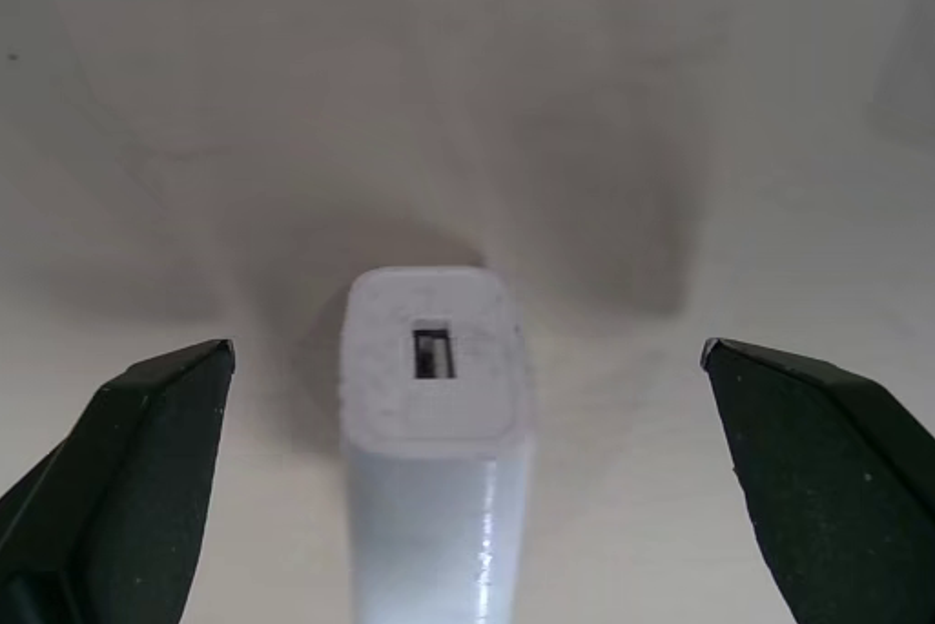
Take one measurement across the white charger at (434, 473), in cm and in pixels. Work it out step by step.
True size ≈ 2.2 cm
Endpoints: (345, 473), (531, 473)
Apparent size = 531 − 345 = 186 px
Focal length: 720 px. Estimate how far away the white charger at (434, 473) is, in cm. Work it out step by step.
Depth = focal length × true size ÷ apparent size = 720 × 2.2 ÷ 186 = 8.5 cm
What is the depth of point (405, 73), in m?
0.09
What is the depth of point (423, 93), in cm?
9.1
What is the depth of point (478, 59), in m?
0.09
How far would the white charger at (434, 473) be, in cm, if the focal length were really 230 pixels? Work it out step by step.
Depth = focal length × true size ÷ apparent size = 230 × 2.2 ÷ 186 = 2.7 cm
